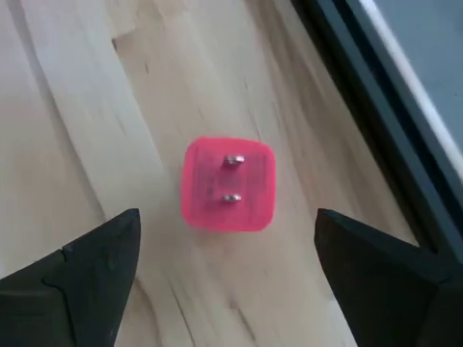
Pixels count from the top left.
[request] How wide is the pink two-pronged plug cube from the gripper's point of view? Roughly is fine. Tell me briefly.
[reply] Side to side, the width of the pink two-pronged plug cube is about 3 cm.
[request] Please report the distance between the lens and the pink two-pronged plug cube. Roughly is fine. Tell me briefly.
[reply] From the lens, the pink two-pronged plug cube is about 11 cm away.
